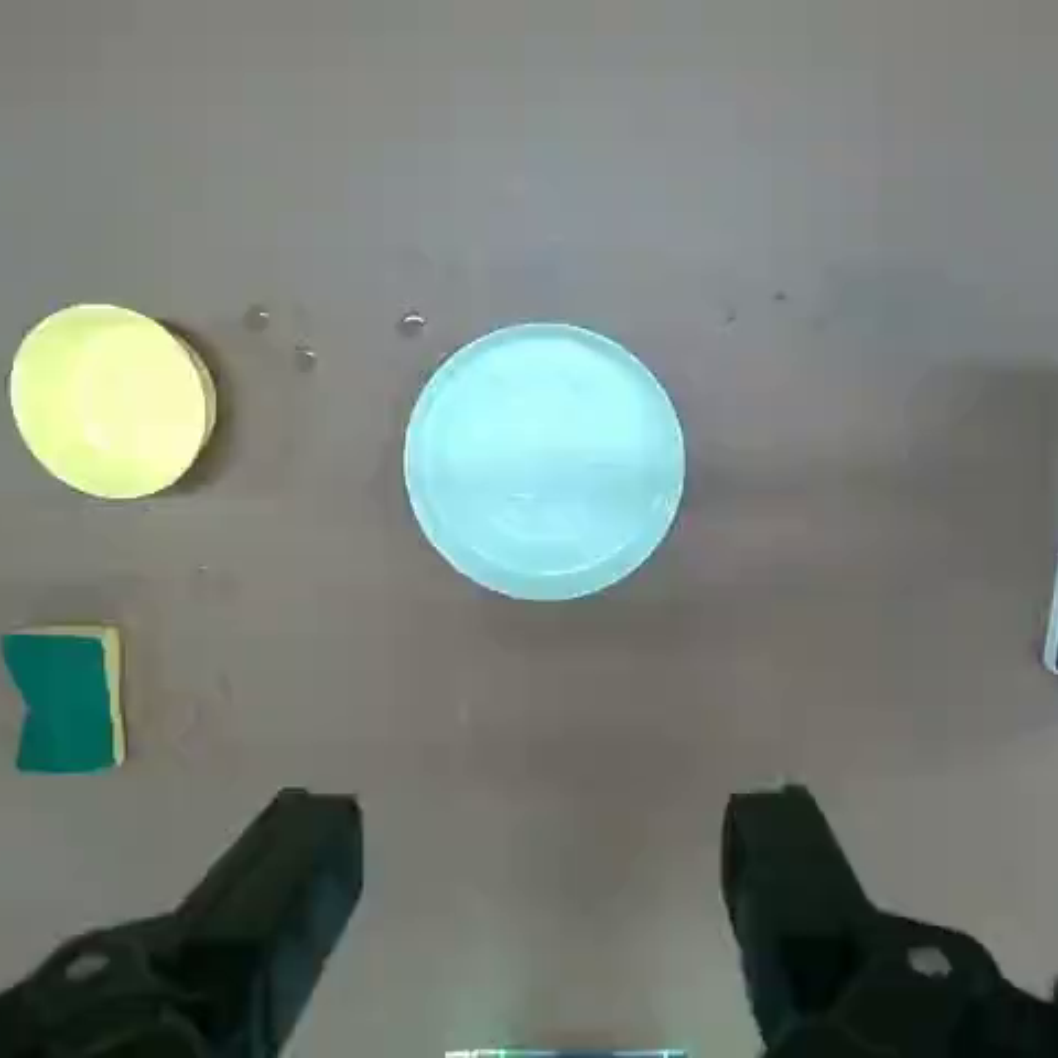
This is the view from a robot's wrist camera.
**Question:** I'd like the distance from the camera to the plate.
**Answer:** 57.6 centimetres

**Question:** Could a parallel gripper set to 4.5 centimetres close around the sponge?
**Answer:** no

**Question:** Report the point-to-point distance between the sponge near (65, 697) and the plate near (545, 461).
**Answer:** 37.2 centimetres

